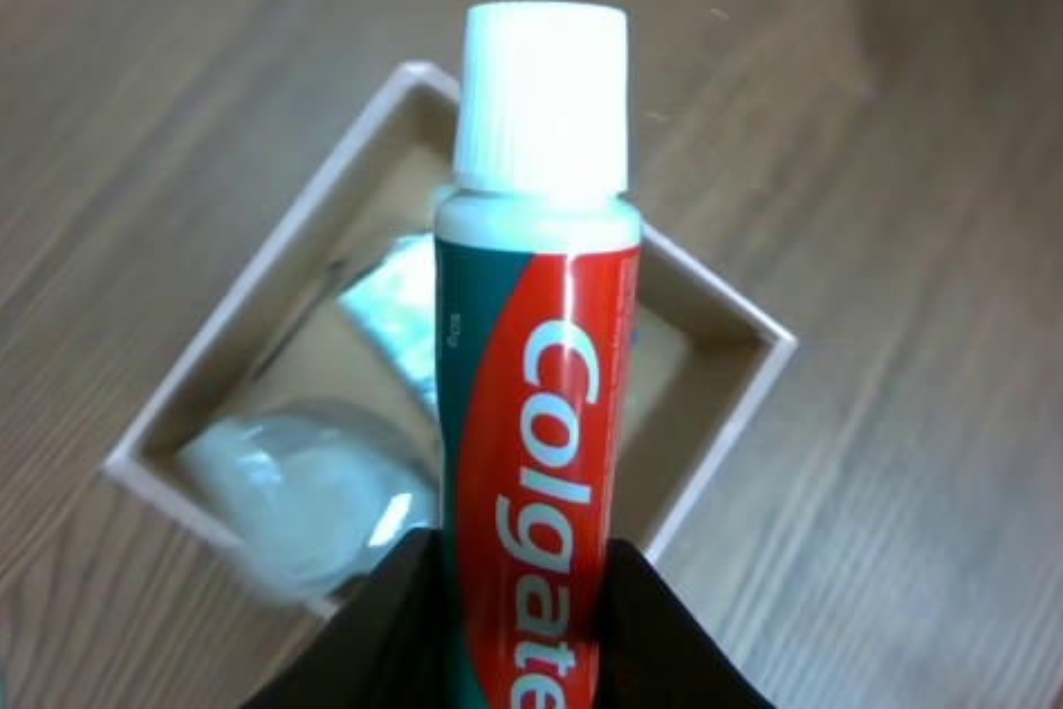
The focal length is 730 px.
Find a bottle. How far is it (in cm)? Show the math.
Location: (537, 225)
Edges: (438, 355), (629, 355)
Size in pixels = 629 − 438 = 191 px
True size ≈ 1.9 cm
Distance = focal length × true size ÷ size in pixels = 730 × 1.9 ÷ 191 = 7.3 cm
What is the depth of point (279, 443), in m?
0.233
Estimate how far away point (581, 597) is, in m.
0.076
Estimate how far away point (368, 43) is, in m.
0.378
